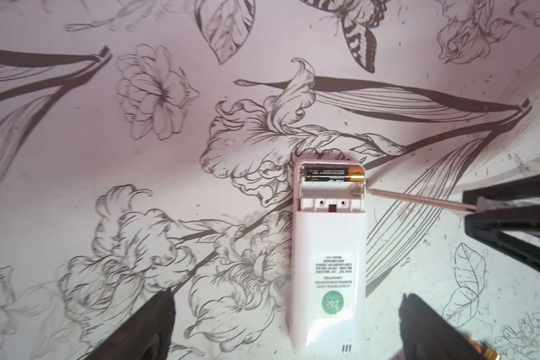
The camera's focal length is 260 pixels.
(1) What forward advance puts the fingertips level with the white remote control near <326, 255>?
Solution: Approximately 2.9 in
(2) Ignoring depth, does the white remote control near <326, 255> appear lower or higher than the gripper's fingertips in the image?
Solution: Higher
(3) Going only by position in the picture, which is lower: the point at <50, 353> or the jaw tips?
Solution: The point at <50, 353>
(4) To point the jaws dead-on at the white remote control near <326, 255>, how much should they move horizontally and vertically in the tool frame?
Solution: 1.2 in right, 2.0 in down
